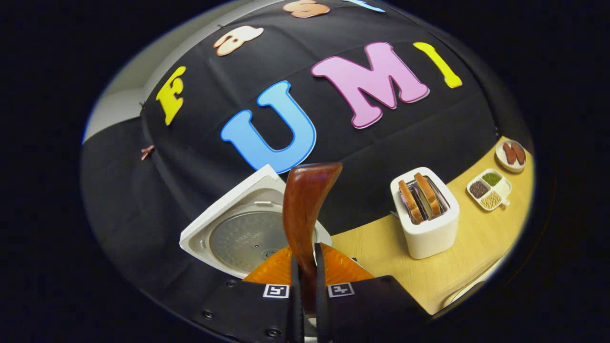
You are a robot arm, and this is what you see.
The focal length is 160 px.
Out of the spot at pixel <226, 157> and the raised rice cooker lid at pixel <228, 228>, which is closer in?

the raised rice cooker lid at pixel <228, 228>

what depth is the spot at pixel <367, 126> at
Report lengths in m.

0.438m

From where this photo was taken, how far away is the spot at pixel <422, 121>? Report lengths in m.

0.382m

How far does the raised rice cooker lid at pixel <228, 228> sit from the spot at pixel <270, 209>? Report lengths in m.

0.077m

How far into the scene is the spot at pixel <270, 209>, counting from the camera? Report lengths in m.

0.199m

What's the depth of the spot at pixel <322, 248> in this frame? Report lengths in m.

0.119m

